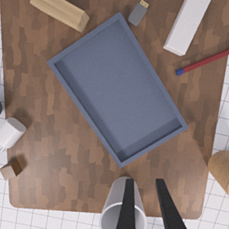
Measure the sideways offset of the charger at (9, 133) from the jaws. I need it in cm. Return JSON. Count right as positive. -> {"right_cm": -21.9}
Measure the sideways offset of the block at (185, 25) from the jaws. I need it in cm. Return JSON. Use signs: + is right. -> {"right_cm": 7.4}
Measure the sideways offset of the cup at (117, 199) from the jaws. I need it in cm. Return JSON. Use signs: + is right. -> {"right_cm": -3.0}
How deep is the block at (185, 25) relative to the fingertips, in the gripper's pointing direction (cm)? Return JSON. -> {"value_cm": 20.5}
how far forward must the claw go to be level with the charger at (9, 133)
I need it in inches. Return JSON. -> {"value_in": 8.2}
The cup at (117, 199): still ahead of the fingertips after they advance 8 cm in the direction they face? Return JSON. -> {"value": true}
